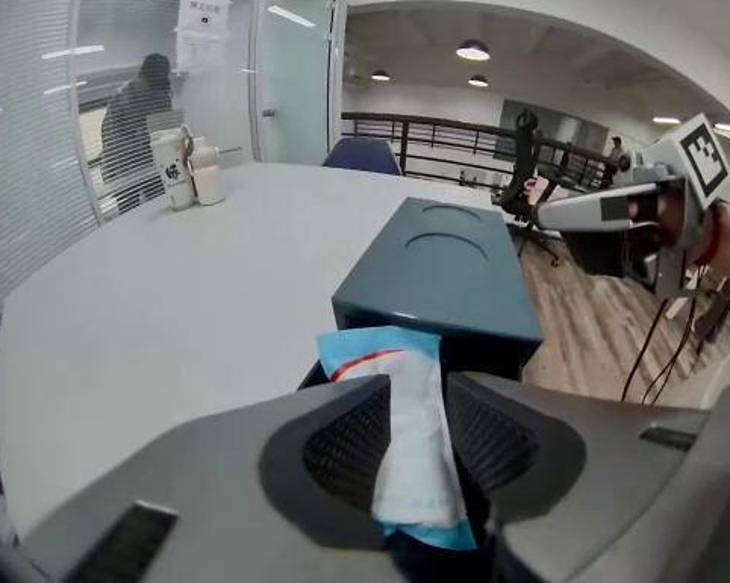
Measured from the camera, the farther of pixel (262, 161) and pixel (255, 370) is pixel (262, 161).
Measured from the camera, pixel (318, 218) is 17 inches away.
When pixel (321, 283) and pixel (549, 99) are compared by distance to the camera, the closer is pixel (321, 283).
Pixel (249, 333) has a depth from the camera of 9 inches.
